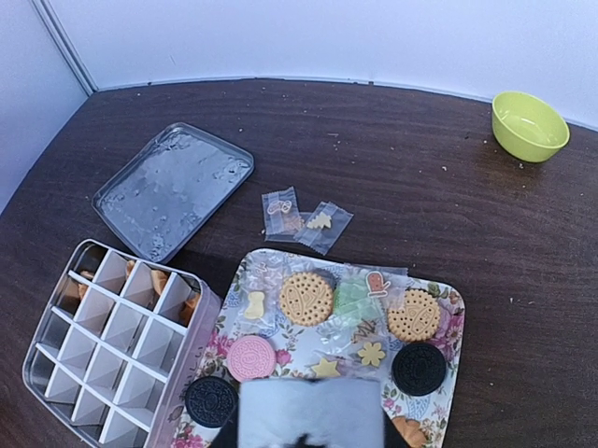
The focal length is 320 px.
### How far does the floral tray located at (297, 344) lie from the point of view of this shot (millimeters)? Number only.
262

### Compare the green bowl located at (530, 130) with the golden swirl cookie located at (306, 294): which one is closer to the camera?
golden swirl cookie

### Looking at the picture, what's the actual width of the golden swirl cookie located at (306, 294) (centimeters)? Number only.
4.6

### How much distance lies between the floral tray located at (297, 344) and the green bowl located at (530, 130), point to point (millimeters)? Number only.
410

